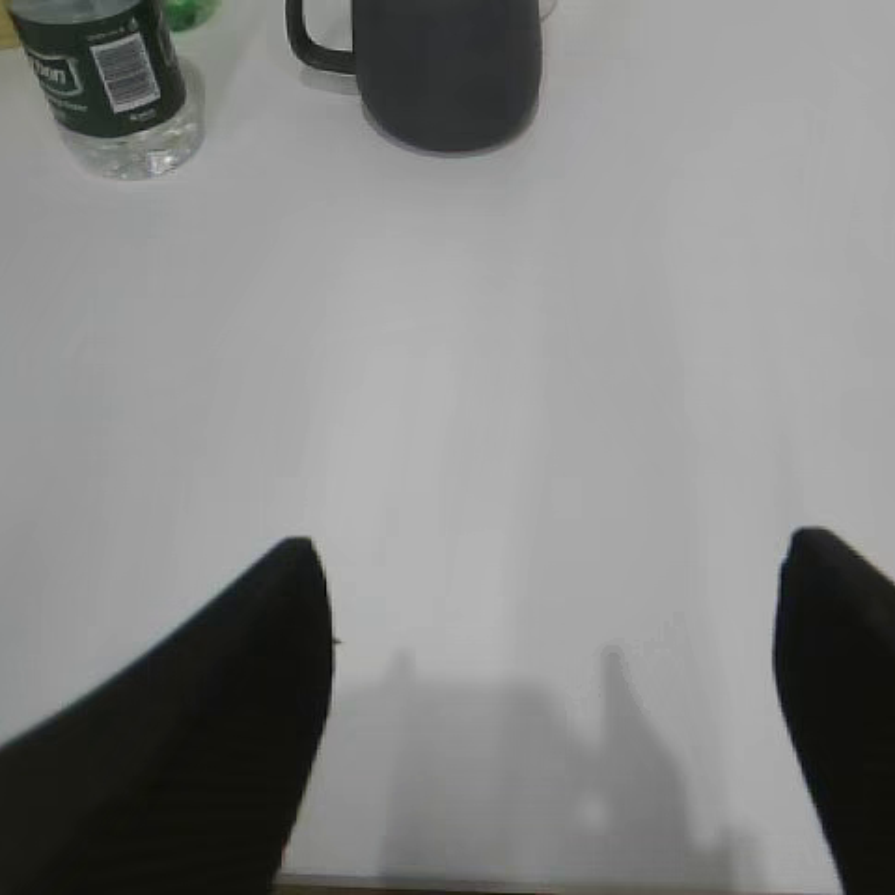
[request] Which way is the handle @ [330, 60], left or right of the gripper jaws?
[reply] left
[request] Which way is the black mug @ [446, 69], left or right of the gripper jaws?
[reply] left
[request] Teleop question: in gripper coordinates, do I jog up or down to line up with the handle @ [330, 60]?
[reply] up
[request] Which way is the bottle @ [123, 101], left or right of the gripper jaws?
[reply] left
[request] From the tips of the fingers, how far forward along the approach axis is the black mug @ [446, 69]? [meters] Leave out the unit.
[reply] 0.322
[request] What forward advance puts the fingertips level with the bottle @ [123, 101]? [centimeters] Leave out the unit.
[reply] 30.1
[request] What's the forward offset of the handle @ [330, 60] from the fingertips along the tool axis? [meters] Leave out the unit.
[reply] 0.374
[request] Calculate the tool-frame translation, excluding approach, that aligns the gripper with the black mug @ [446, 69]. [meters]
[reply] 0.043 to the left, 0.044 up
